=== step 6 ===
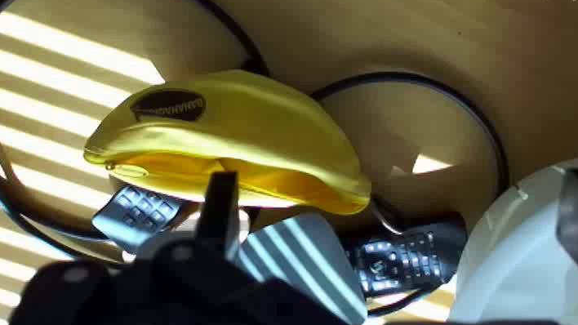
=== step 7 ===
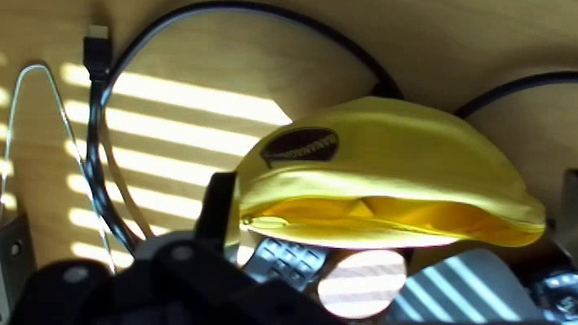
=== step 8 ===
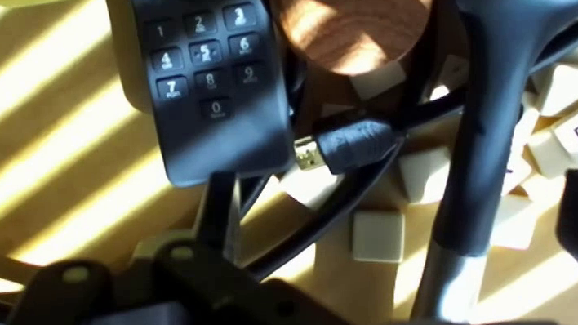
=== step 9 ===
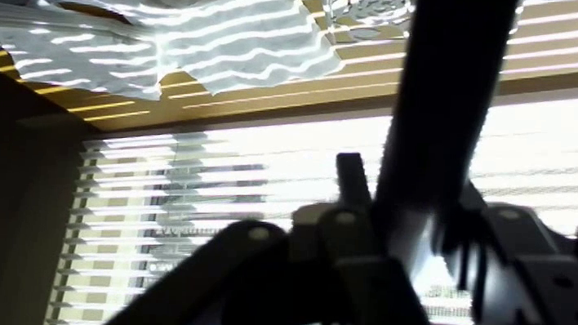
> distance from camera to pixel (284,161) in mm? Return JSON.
{"answer_mm": 780}
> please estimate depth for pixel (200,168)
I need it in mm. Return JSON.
{"answer_mm": 829}
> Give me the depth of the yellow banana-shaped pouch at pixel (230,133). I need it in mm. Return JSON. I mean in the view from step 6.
{"answer_mm": 409}
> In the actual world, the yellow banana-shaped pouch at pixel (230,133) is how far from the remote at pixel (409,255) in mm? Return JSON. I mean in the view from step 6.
{"answer_mm": 170}
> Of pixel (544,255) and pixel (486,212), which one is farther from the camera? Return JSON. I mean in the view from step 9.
{"answer": "pixel (486,212)"}
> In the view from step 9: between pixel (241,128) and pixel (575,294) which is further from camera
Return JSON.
{"answer": "pixel (241,128)"}
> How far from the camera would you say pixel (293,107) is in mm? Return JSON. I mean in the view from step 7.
{"answer_mm": 422}
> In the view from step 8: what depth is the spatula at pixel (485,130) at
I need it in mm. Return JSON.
{"answer_mm": 177}
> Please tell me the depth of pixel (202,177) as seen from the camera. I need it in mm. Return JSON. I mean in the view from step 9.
{"answer_mm": 823}
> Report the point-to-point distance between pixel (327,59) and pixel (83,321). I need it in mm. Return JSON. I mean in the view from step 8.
{"answer_mm": 108}
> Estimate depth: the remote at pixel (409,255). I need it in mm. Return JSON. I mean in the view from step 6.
{"answer_mm": 465}
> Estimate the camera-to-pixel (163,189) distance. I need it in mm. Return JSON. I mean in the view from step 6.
{"answer_mm": 430}
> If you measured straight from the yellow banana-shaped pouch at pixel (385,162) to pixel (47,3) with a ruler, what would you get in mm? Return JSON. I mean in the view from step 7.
{"answer_mm": 273}
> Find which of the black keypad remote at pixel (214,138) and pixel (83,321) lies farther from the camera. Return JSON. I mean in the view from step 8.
{"answer": "black keypad remote at pixel (214,138)"}
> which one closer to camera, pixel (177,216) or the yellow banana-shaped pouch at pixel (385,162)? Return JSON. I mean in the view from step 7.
{"answer": "yellow banana-shaped pouch at pixel (385,162)"}
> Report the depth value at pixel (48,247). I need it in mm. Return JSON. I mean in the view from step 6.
{"answer_mm": 514}
